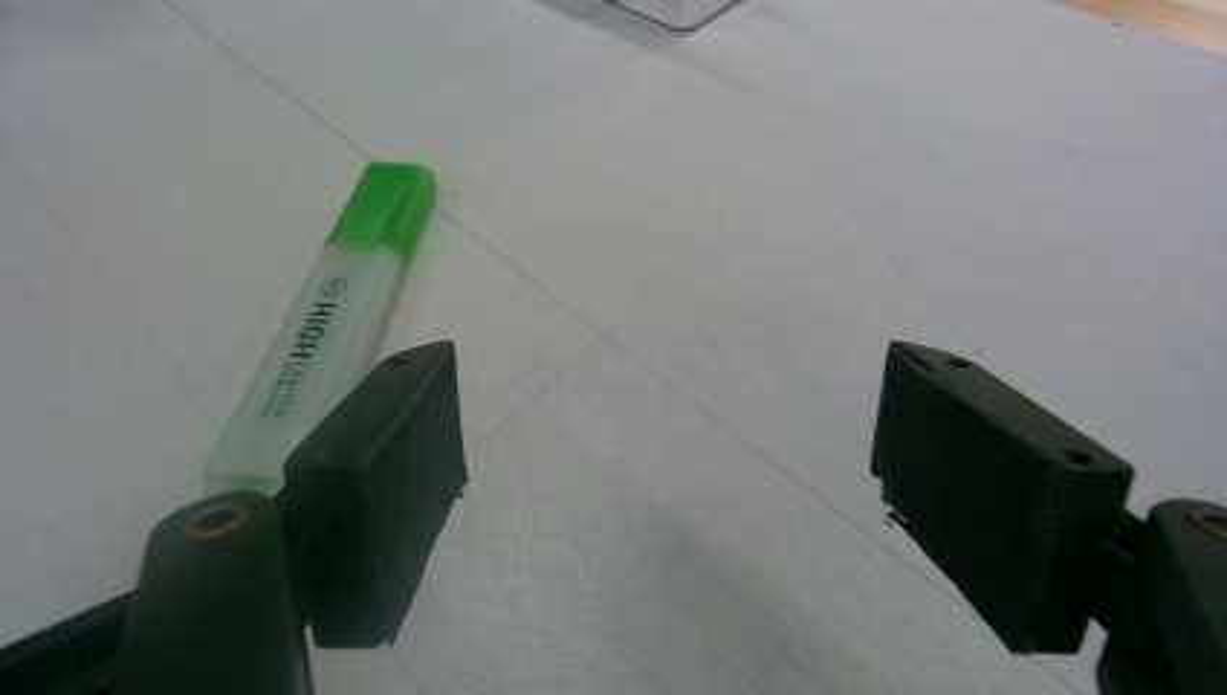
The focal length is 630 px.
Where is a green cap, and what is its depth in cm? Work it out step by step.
Pixel: (389, 204)
Edges: (352, 194), (423, 225)
Size in the image = √((423 - 352)² + (225 - 194)²) = 77 px
Real size ≈ 2.4 cm
Distance = focal length × real size / size in the image = 630 × 2.4 / 77 = 19.6 cm
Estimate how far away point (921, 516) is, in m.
0.088
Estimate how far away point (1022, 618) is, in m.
0.071
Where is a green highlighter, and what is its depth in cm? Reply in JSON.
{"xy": [322, 351], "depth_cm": 16.2}
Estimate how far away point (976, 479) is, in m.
0.077
